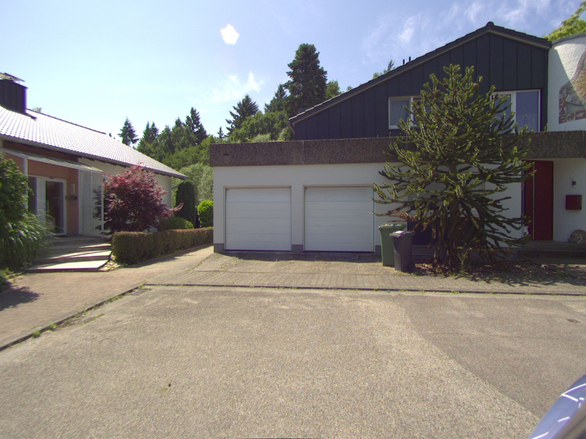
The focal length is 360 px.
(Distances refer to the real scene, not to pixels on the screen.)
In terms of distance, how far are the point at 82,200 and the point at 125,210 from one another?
2.90 meters

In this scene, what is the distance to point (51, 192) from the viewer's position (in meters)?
13.0

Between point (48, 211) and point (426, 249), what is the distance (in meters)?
12.9

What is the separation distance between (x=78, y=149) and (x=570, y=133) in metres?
16.2

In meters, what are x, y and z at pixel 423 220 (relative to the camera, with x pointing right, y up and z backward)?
(3.29, -0.02, -9.26)

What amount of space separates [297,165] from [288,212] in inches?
59.7

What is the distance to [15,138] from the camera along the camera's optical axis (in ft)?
33.8

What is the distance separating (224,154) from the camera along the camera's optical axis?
1222 centimetres

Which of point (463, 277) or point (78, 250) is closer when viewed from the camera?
point (463, 277)

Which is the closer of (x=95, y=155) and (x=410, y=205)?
(x=410, y=205)

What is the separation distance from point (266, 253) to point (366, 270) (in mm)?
3825

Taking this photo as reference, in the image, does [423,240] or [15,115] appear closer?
[423,240]

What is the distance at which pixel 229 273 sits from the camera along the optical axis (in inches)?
348

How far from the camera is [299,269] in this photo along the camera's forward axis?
30.0ft

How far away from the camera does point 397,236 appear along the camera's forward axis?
903cm

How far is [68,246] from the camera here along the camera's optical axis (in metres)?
11.2

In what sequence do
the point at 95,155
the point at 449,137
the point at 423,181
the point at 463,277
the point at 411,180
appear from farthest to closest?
the point at 95,155
the point at 411,180
the point at 423,181
the point at 449,137
the point at 463,277

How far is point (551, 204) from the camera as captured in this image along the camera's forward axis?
11.9m

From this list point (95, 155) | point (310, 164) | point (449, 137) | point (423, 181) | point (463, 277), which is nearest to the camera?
point (463, 277)

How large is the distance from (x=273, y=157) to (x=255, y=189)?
1255 mm

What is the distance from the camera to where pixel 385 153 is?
11351 mm

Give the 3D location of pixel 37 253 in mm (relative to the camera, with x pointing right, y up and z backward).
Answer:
(-7160, -917, -9955)

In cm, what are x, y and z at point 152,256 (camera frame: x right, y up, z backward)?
(-482, -124, -1230)
